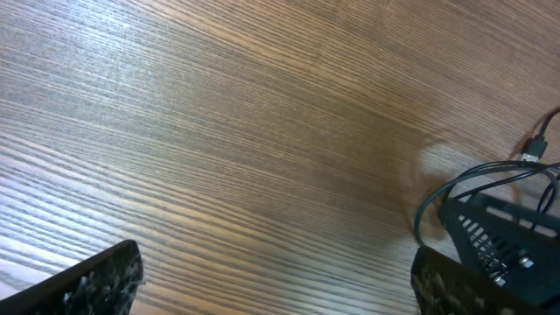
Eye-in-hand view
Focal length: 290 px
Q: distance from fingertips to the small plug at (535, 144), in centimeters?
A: 31.7 cm.
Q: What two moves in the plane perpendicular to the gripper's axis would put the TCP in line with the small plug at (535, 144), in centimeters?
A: Right 25.4 cm and down 3.8 cm.
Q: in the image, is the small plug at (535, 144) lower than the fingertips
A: No.
